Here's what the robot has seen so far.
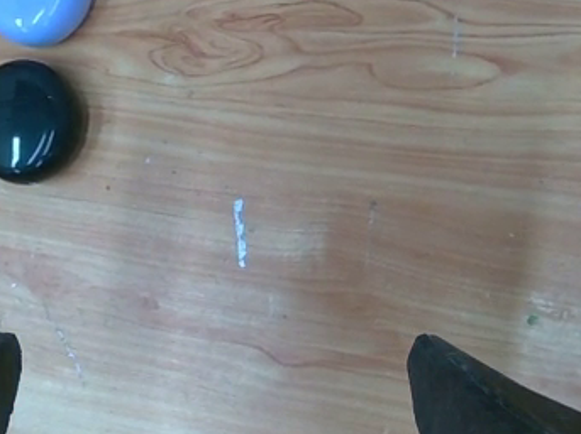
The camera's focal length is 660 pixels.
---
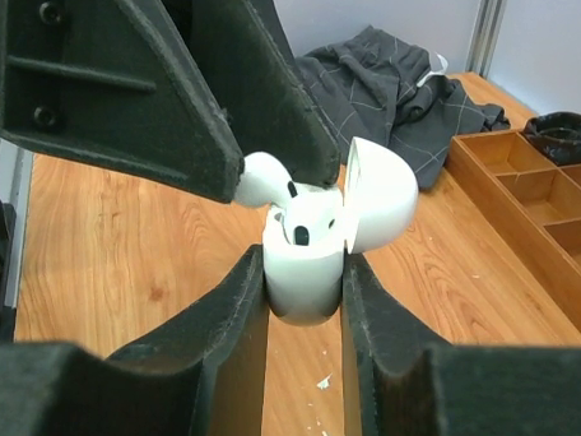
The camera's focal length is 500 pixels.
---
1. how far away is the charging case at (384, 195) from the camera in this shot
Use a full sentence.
The charging case at (384, 195) has a depth from the camera of 11.6 cm.
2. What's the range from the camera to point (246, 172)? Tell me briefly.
Point (246, 172) sits 12.8 cm from the camera.
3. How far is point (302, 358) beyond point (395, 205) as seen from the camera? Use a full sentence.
Measured from the camera, point (302, 358) sits behind point (395, 205) by 29.3 cm.
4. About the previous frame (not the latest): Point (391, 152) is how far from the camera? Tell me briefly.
Point (391, 152) sits 24.1 cm from the camera.
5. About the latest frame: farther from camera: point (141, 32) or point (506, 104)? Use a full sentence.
Seen from the camera, of point (141, 32) and point (506, 104) the further one is point (506, 104).
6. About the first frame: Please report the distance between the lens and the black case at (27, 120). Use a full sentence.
Measured from the camera, the black case at (27, 120) is 25.1 cm away.
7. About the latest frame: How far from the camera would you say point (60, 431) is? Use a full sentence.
The distance from the camera to point (60, 431) comes out to 4.0 cm.
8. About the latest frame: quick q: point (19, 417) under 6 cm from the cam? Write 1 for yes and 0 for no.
1
